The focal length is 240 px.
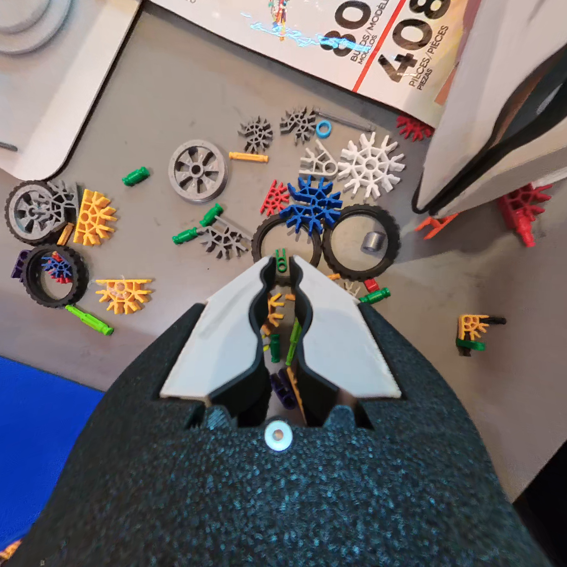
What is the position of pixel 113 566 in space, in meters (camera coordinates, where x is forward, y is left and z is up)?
(0.036, 0.026, -0.043)

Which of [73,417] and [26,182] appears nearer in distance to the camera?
[73,417]

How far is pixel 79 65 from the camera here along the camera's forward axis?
0.537 feet

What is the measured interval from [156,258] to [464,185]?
171 mm

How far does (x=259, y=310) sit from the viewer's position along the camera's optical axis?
100 mm

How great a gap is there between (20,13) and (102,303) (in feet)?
0.66

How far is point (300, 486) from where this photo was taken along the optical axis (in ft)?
0.14

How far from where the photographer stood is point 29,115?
0.17 m

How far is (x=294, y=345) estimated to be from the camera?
0.15m

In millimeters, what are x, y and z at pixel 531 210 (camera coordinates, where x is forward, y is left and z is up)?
(132, -137, 40)

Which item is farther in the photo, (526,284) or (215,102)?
(215,102)

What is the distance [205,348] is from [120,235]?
0.14m

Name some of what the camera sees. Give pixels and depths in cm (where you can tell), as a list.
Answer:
- black tyre ring [270, 237]
- small green connector [281, 263]
- grey table [172, 92]: 16.0 cm

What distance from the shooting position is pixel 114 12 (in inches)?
6.30

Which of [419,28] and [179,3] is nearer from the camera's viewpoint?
[419,28]

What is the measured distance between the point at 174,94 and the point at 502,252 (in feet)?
0.75

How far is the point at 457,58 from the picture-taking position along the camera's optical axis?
124 millimetres

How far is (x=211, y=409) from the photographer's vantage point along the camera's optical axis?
59mm
